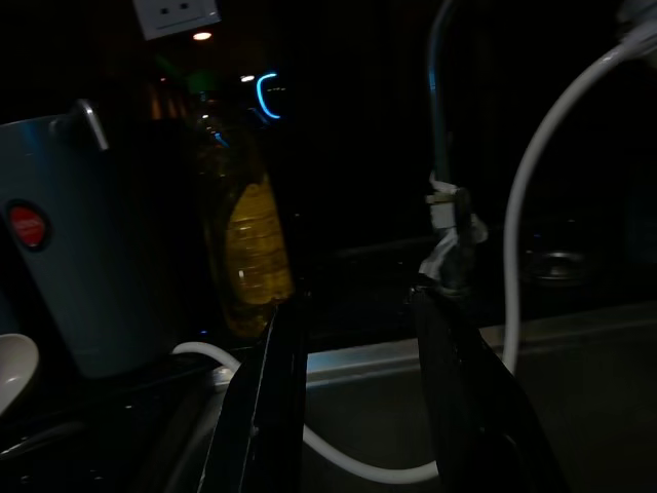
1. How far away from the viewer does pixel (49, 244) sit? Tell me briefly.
In camera coordinates, pixel (49, 244) has a depth of 0.347 meters.
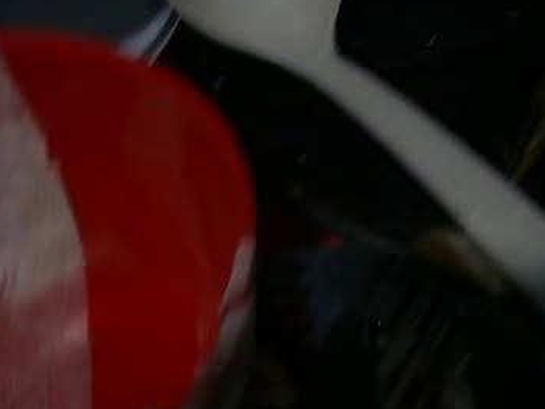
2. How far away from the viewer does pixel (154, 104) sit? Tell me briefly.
In camera coordinates, pixel (154, 104) has a depth of 0.139 meters.
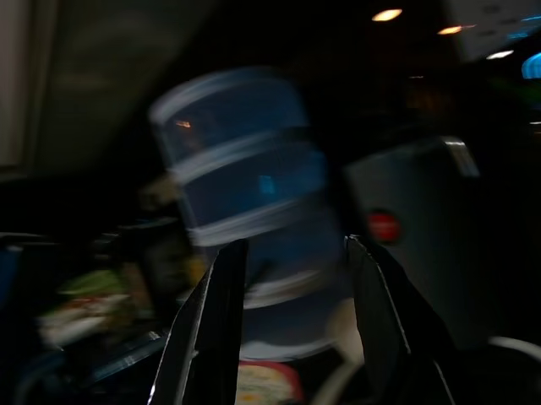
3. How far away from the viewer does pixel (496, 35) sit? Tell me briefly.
In camera coordinates, pixel (496, 35) has a depth of 0.375 meters.
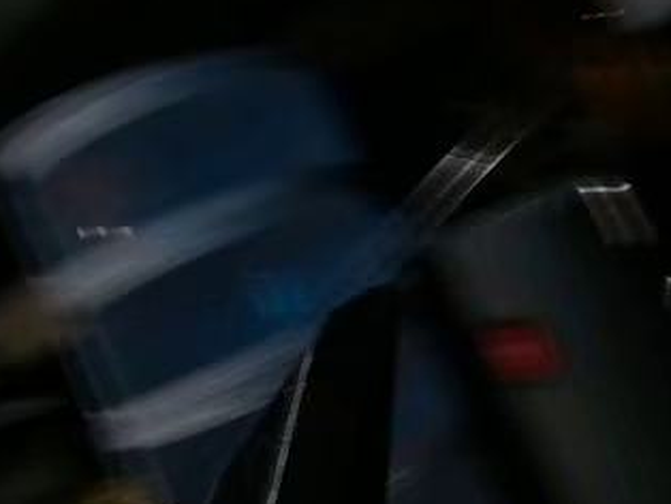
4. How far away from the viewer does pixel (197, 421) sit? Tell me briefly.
In camera coordinates, pixel (197, 421) has a depth of 0.577 meters.
